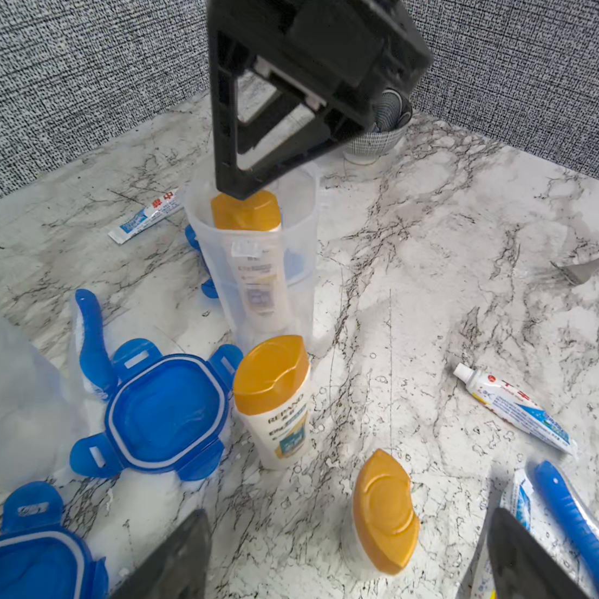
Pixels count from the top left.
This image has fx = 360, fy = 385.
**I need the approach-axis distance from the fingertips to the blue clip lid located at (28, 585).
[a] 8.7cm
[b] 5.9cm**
[b]

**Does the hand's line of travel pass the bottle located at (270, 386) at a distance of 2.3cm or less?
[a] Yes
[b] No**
[b]

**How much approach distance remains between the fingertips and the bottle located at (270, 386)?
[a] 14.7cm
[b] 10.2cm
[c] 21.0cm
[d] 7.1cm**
[d]

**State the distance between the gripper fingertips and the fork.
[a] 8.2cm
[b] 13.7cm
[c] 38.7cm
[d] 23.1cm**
[c]

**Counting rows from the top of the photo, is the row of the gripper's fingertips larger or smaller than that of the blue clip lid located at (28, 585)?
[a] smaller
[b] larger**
[a]

